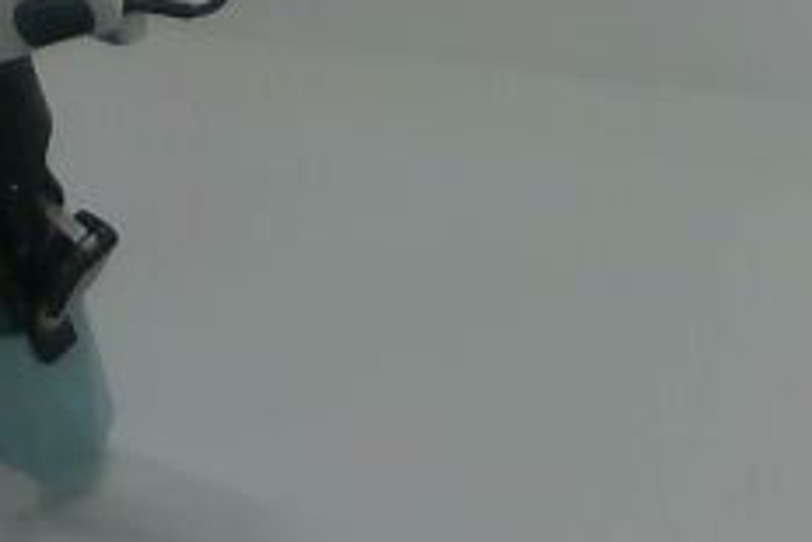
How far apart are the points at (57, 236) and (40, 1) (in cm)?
12.3
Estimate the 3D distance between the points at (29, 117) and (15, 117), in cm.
1.0
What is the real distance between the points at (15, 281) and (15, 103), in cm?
10.6
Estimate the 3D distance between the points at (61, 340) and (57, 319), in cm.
1.2
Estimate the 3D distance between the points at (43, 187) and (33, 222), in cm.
1.6
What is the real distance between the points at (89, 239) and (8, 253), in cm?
4.7
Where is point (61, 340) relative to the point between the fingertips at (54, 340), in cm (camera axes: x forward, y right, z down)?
-1.9, 0.6, -0.1
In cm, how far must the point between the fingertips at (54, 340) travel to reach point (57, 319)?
2.8
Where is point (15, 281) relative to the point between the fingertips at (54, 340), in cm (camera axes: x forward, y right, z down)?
-4.6, -1.1, -3.1
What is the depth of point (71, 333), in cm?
101.2
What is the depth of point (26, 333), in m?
1.013
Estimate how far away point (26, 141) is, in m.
0.921
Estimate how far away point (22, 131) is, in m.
0.918
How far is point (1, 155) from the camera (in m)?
0.913
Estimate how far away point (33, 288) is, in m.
0.981
